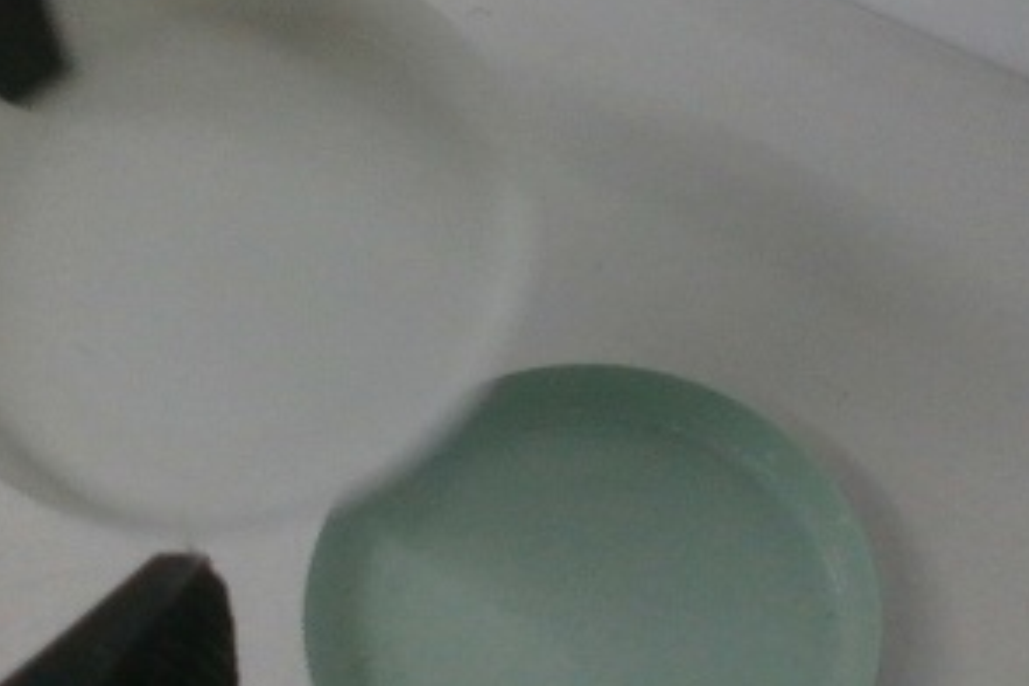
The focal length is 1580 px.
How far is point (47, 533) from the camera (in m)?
0.532
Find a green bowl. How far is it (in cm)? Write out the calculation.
Position in the image: (610, 638)
Opposite edges: (306, 616), (880, 616)
Apparent size = 880 - 306 = 574 px
True size ≈ 18.0 cm
Distance from the camera = focal length · true size / apparent size = 1580 · 18.0 / 574 = 49.5 cm
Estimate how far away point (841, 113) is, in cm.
67.6
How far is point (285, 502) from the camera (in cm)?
43.2
